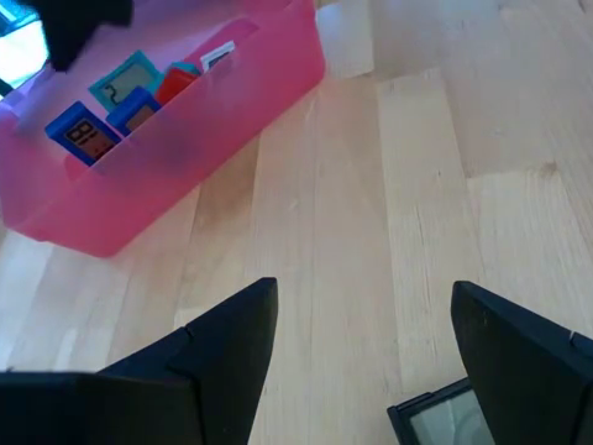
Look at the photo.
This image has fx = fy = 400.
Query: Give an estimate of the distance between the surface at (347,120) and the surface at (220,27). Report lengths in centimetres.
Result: 21.8
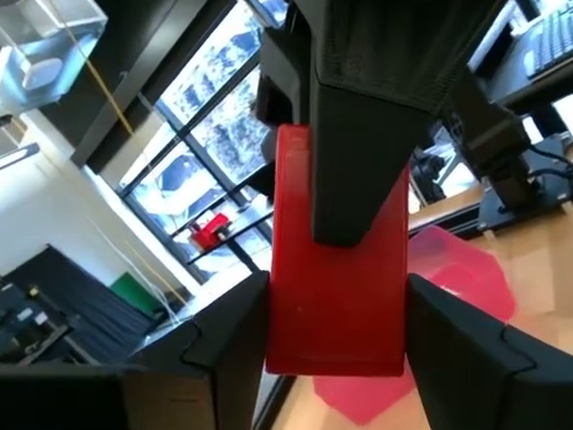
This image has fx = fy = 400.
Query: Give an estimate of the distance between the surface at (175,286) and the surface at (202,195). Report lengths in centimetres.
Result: 138.1
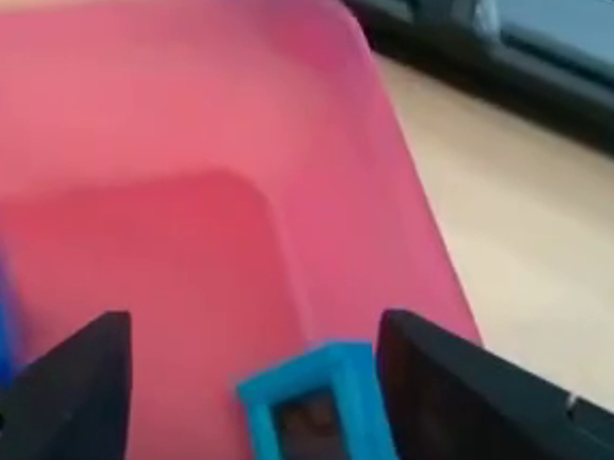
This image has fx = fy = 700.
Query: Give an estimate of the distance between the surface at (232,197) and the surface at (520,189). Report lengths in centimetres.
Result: 9.6
